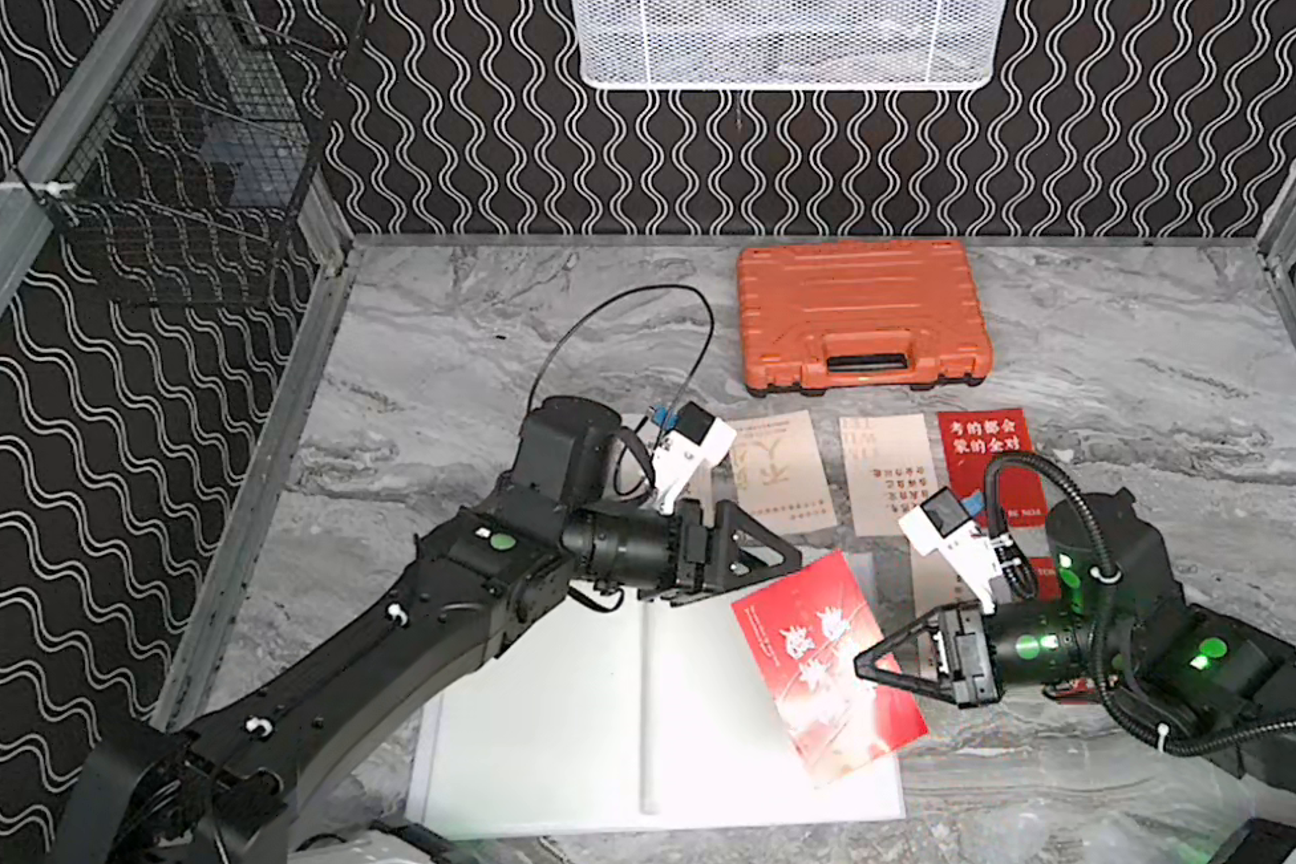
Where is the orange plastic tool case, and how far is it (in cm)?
(835, 319), 110.4 cm
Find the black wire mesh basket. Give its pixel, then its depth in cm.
(187, 173), 95.8 cm
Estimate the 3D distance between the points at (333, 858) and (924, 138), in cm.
91.7
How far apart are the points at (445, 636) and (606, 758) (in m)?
0.385
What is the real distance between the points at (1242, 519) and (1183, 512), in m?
0.056
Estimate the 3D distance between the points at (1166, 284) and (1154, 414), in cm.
20.0
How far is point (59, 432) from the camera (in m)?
0.785
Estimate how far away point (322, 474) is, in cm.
102.7
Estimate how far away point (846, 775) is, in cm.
69.8
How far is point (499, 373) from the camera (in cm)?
111.0
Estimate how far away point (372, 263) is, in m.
1.214
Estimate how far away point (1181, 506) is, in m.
1.010
